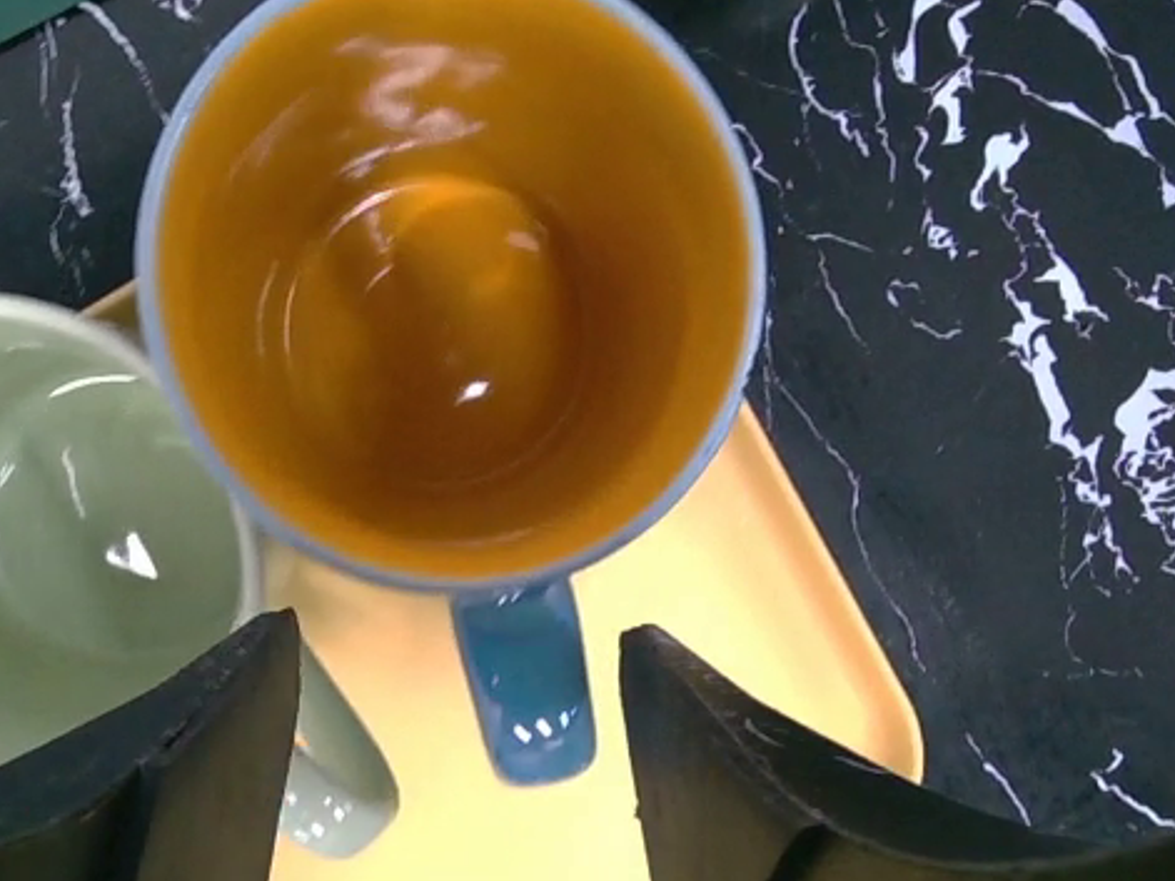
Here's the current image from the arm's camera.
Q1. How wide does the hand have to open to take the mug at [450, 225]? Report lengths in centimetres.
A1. 8.4cm

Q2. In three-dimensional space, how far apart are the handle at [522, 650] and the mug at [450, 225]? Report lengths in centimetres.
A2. 12.3cm

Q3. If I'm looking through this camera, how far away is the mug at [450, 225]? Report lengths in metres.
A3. 0.231m

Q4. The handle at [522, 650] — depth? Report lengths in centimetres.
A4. 14.7cm

